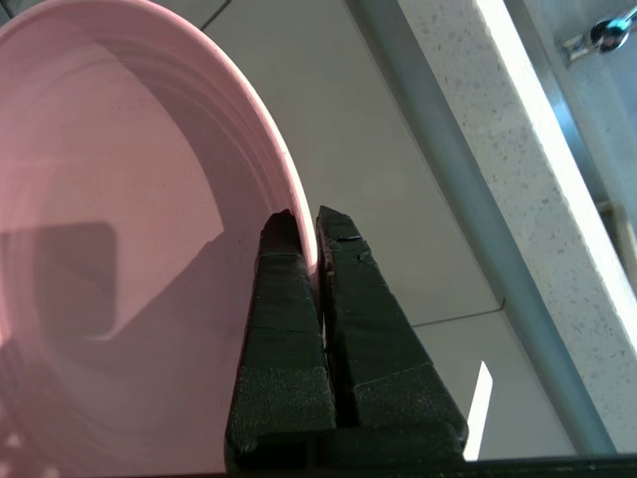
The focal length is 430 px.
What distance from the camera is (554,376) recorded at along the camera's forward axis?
0.34 metres

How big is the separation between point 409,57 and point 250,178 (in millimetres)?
192

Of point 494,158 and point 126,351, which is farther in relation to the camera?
point 494,158

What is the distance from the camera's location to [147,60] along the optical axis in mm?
146

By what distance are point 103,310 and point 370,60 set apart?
0.765ft

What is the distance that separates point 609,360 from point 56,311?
1.114ft

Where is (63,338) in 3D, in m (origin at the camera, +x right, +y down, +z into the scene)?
(-0.116, 0.045, 0.184)

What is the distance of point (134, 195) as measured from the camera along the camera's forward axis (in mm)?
171

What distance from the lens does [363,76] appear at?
1.007 feet

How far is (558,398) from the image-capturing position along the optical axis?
35.3cm

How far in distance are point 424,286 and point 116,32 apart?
290mm

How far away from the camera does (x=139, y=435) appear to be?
168mm

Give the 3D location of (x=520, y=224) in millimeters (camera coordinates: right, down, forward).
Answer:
(129, -10, 291)

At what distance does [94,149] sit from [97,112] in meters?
0.02

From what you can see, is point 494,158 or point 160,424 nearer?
point 160,424

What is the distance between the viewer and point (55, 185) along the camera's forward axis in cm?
18.1

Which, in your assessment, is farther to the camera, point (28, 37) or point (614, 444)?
point (614, 444)

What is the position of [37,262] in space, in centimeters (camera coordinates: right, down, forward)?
(-12.9, 1.1, 18.5)

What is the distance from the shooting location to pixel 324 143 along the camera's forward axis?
1.135 feet

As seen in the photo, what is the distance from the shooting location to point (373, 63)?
300 mm

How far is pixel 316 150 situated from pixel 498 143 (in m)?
0.14
